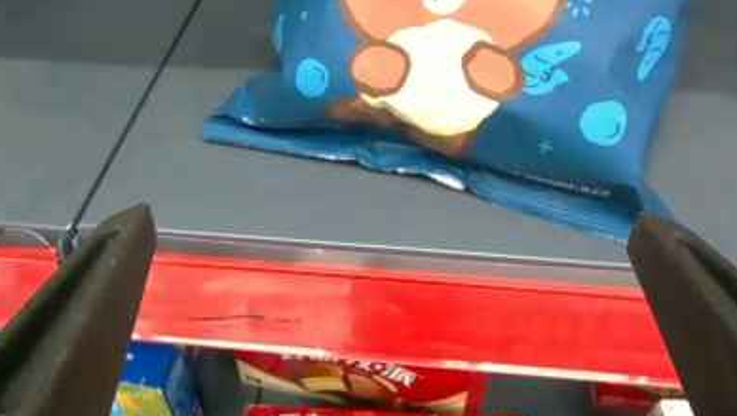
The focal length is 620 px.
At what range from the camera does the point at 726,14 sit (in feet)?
1.325

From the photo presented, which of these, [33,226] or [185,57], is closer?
[33,226]

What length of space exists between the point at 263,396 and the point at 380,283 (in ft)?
1.449

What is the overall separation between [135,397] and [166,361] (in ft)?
0.136

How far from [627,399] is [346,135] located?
0.500 meters

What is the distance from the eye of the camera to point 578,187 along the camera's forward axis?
26.4 cm

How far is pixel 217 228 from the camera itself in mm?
258

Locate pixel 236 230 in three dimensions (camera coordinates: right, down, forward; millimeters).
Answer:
(-55, 10, 257)

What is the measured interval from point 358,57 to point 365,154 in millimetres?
44

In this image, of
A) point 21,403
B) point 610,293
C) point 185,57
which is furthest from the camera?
point 185,57

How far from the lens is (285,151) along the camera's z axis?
28.8 cm

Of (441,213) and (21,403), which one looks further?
(441,213)

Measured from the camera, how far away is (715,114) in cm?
32.7

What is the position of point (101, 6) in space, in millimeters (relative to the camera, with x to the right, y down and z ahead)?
(-169, -127, 395)

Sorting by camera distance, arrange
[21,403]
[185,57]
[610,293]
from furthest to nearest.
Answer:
1. [185,57]
2. [610,293]
3. [21,403]

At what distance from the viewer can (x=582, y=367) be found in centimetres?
25.8

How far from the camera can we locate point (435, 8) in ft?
0.833

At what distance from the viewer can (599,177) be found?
257 mm

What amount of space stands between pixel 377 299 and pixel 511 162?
0.081 meters

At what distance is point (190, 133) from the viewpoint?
0.304 meters

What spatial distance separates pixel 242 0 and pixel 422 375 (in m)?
0.363

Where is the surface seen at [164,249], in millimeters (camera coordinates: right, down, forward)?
(-86, 18, 258)

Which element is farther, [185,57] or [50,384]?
[185,57]
